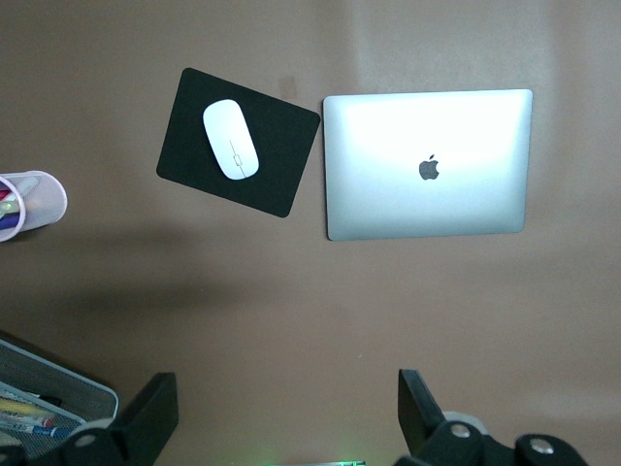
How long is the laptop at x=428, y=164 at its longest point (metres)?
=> It comes to about 0.301 m.
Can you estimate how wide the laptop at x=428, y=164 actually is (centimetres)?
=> Roughly 20.8 cm.
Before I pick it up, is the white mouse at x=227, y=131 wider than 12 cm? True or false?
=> false
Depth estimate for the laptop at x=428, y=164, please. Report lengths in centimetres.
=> I'd estimate 55.3 cm.
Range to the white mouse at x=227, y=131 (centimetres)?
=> About 52.4 cm.
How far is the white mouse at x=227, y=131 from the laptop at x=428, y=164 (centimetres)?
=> I get 29.4 cm.
